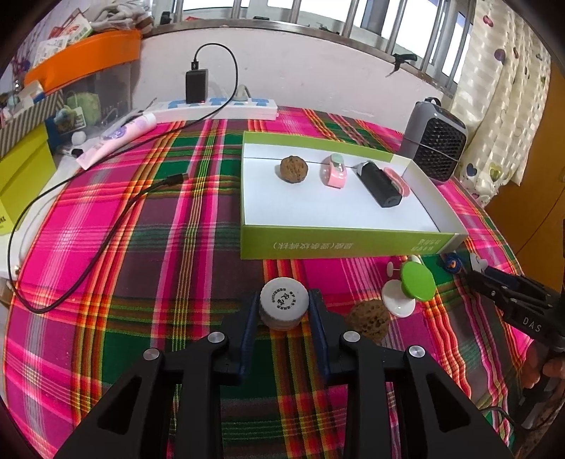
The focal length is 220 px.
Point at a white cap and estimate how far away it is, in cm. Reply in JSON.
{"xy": [284, 307], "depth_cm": 10.9}
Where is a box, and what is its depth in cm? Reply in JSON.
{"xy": [338, 242], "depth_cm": 15.0}
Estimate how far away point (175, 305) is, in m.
0.123
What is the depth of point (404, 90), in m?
0.457
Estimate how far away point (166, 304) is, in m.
0.123
